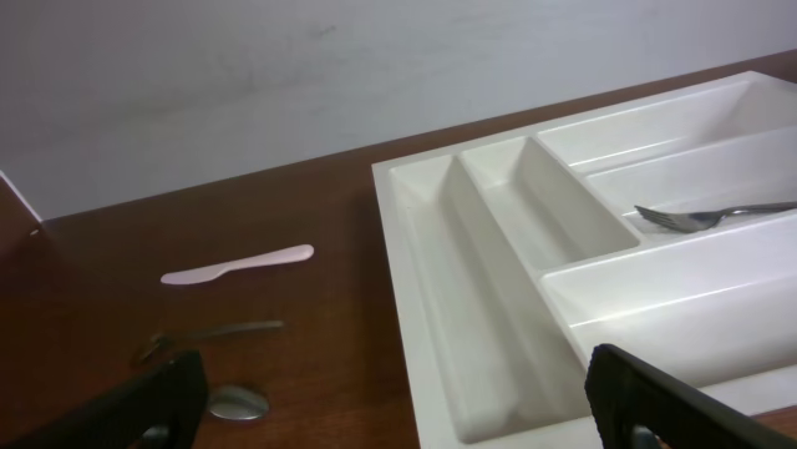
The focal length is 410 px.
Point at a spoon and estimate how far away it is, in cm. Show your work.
Position in the image: (237, 404)
Opposite edges: (239, 387), (239, 419)
Span in the image = 419 - 387 = 32 px
Actual span ≈ 2.2 cm
Depth = focal length * actual span / span in the image = 410 * 2.2 / 32 = 28.2 cm
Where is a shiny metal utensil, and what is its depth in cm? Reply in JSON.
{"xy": [701, 220], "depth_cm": 33.7}
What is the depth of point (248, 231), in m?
0.48
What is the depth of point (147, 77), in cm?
53.3
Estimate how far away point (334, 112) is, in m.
0.58
